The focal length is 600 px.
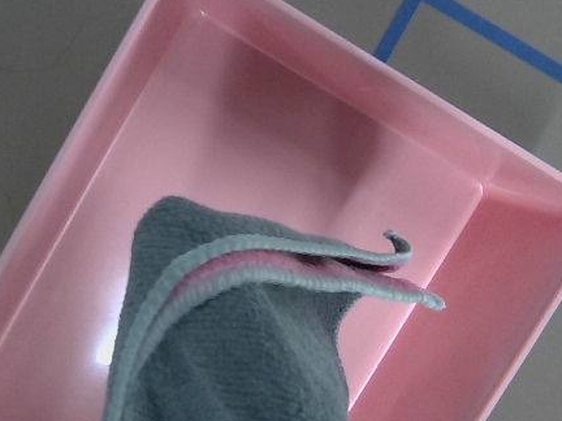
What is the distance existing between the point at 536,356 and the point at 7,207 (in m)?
0.367

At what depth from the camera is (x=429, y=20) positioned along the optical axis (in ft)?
1.239

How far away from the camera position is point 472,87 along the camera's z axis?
1.281 ft

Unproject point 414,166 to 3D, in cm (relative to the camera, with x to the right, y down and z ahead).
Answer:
(8.5, -2.8, 39.2)

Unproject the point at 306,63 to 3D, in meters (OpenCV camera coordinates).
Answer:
(0.015, -0.087, 0.349)

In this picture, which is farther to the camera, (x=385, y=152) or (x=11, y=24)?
(x=385, y=152)

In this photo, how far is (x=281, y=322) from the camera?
6.55 inches

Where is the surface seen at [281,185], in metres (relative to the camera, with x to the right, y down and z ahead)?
(0.000, -0.016, 0.380)

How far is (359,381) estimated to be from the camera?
1.364ft

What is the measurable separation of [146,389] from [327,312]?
0.195 ft

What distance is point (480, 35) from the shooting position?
0.384 meters

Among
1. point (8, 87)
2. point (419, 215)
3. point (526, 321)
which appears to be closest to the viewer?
point (526, 321)

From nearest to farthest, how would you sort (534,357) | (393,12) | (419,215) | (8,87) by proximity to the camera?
1. (8,87)
2. (393,12)
3. (419,215)
4. (534,357)

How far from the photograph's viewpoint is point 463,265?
0.388 metres

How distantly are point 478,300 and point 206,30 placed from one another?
0.742ft

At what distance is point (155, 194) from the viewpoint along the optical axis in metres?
0.369

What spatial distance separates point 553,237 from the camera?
332mm

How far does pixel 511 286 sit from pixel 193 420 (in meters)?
0.224

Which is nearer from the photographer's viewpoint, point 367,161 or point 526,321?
point 526,321

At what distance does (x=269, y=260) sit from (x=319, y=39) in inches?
5.57

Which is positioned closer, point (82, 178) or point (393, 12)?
point (82, 178)

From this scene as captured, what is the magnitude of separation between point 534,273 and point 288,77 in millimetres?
178

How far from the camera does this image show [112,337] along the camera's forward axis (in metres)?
0.381
